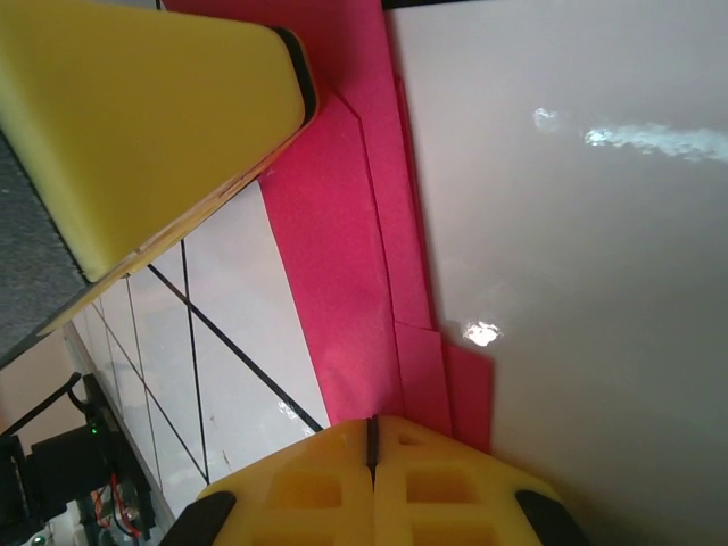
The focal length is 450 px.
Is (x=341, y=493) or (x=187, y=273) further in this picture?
(x=187, y=273)

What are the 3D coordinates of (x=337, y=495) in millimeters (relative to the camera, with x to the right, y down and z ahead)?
(-4, 34, 71)

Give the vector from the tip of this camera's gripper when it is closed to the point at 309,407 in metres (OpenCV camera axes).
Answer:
(-0.017, 0.001, 0.030)

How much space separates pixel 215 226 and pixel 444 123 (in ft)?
0.320

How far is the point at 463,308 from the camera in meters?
0.074

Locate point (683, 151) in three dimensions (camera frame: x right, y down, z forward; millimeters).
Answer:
(34, -13, 47)

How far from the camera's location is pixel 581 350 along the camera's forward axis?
60 millimetres

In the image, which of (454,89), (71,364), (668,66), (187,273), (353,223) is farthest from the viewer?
(71,364)

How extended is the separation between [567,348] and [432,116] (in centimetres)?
4.0

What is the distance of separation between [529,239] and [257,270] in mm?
86

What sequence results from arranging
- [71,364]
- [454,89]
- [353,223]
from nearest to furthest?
[454,89]
[353,223]
[71,364]

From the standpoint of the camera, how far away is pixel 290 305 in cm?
11.9

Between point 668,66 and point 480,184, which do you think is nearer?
point 668,66

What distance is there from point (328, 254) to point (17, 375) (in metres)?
0.758

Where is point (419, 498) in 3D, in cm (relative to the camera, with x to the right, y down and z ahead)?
(0.9, 3.5, 7.2)

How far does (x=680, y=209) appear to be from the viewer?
4.8 centimetres

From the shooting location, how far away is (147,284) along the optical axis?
0.753 ft

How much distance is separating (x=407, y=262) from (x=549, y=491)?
1.63 inches

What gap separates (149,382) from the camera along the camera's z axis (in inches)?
10.94

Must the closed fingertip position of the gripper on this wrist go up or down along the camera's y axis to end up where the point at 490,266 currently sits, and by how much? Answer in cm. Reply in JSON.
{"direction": "up", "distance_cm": 3.6}

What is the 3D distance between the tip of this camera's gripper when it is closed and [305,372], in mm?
35

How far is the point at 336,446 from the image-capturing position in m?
0.077

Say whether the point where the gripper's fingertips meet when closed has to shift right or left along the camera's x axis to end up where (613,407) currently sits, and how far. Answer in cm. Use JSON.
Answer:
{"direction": "right", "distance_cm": 3.1}

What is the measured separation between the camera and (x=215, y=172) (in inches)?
2.47

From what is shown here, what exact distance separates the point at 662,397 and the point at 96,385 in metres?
0.551

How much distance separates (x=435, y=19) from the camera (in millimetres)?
66

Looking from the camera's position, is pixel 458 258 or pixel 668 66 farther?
pixel 458 258
